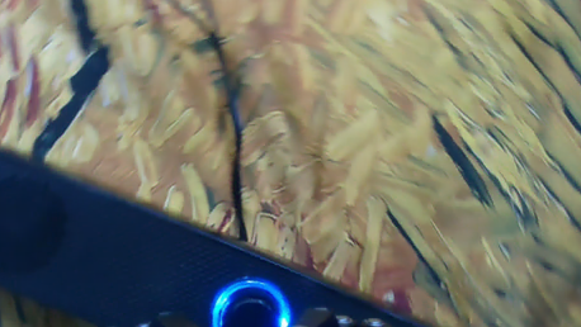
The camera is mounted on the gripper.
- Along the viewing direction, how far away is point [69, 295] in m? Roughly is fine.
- 0.25 m
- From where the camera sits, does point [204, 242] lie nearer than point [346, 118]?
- Yep
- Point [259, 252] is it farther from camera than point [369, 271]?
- Nope
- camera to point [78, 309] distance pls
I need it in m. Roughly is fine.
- 0.25 m
